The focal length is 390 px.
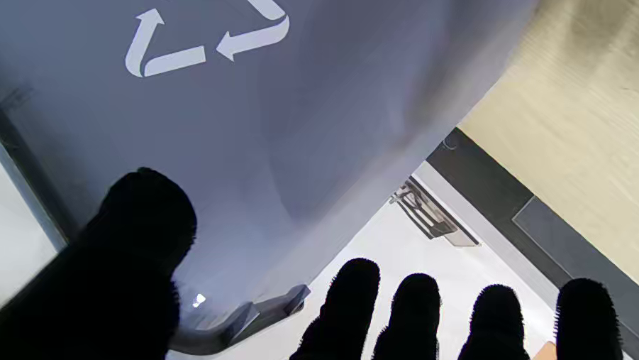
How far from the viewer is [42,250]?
57.0 centimetres

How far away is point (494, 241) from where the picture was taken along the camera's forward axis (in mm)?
539

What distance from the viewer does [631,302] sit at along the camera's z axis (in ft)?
1.60

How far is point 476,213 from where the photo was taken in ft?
1.81

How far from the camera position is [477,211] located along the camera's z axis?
55.2cm

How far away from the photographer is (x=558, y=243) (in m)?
0.52

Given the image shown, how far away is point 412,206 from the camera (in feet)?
1.85

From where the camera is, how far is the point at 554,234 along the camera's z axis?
1.730 feet

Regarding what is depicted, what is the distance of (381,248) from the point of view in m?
0.56
